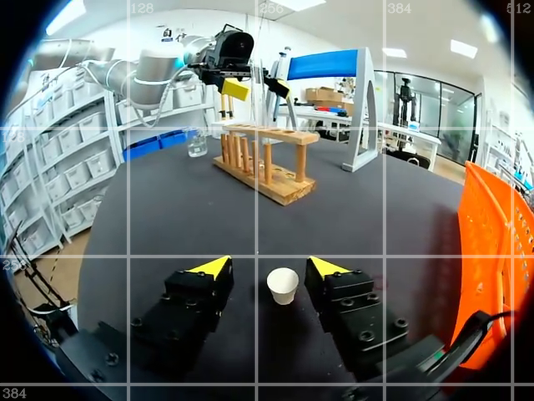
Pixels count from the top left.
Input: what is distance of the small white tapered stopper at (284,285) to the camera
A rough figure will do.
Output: Roughly 10 centimeters
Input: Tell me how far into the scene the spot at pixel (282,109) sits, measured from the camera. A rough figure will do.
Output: Roughly 237 centimeters
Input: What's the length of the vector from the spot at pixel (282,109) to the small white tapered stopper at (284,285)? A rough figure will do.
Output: Roughly 262 centimeters
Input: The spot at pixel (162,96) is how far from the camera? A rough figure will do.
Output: Roughly 31 centimeters
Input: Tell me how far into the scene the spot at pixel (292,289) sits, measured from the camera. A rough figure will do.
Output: Roughly 10 centimeters
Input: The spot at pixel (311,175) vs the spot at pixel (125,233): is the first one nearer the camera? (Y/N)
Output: N
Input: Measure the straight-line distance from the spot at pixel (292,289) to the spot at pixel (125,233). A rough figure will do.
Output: Roughly 23 centimeters
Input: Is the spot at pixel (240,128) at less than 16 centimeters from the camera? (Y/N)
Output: N
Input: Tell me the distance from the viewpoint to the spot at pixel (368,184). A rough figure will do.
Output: Roughly 27 centimeters
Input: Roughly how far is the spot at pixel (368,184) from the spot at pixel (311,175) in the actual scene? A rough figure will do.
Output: Roughly 11 centimeters
